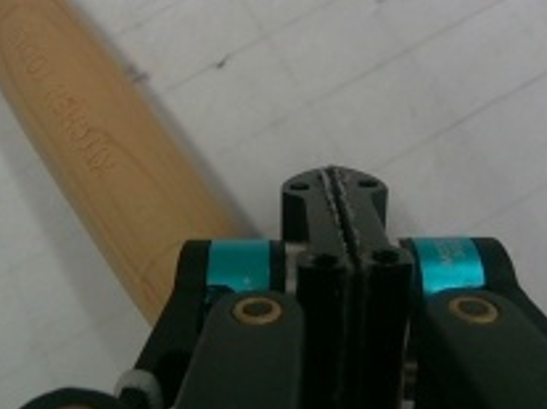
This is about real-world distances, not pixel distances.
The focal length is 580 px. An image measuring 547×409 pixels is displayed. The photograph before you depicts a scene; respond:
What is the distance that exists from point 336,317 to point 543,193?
0.191 feet

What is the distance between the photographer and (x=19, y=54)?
0.121m

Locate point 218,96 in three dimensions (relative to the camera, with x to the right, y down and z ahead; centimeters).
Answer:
(-1.2, -2.3, 12.4)

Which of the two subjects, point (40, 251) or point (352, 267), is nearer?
point (352, 267)

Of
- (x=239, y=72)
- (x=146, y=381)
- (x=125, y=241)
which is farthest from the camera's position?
(x=239, y=72)

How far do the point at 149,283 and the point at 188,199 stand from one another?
19 millimetres

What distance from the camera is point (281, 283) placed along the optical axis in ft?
0.251

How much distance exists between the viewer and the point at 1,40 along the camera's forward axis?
12.3cm

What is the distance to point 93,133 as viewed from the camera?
114 mm

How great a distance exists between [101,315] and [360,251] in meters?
0.062

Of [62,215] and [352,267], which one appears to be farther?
[62,215]

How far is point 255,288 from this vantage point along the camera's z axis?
75mm

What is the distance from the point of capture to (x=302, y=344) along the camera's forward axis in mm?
62

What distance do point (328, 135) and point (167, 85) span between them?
38 millimetres

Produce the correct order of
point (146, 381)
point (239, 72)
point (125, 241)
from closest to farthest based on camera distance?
point (146, 381) → point (125, 241) → point (239, 72)

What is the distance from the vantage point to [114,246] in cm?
10.8

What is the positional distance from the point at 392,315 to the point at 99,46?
3.50 inches

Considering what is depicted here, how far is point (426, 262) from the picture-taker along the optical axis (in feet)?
0.245

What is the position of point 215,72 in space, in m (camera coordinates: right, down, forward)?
(-0.013, -0.029, 0.126)

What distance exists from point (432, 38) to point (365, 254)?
0.067 metres

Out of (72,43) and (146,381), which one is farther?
(72,43)

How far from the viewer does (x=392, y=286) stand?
72mm

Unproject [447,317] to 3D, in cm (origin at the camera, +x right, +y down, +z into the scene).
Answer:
(1.9, 1.3, 6.4)
